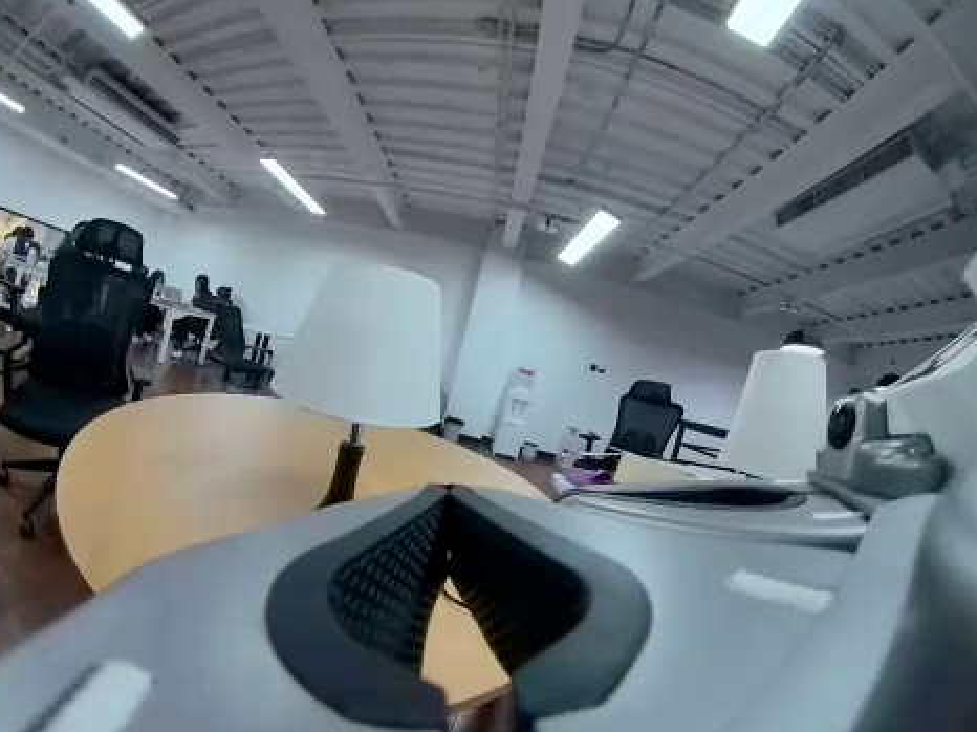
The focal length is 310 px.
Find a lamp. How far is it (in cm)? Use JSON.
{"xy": [361, 351], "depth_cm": 31.4}
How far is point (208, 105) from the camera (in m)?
2.527
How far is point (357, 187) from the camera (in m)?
4.243
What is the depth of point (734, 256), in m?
3.080
